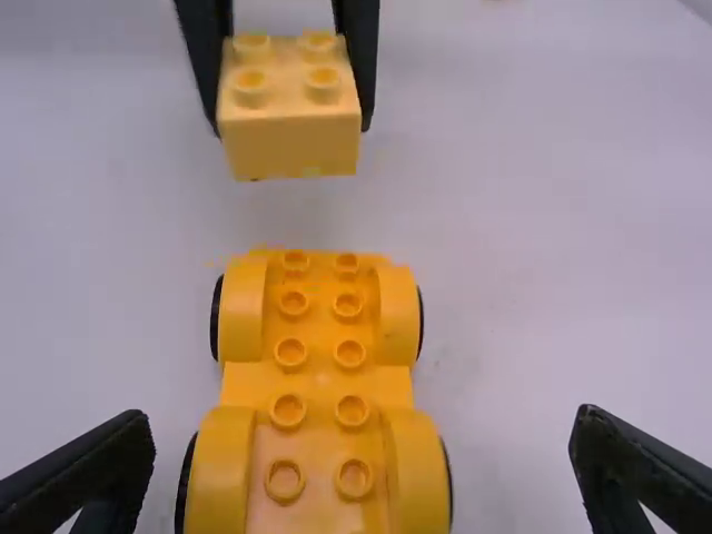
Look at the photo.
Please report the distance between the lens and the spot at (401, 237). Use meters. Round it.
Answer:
~0.19 meters
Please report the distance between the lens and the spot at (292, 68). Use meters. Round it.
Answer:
~0.11 meters
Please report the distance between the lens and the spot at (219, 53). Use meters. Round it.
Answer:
~0.11 meters
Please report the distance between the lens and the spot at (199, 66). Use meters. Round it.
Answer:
~0.10 meters
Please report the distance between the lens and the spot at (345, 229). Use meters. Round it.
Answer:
~0.19 meters
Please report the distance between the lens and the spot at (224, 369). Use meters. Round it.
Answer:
~0.12 meters
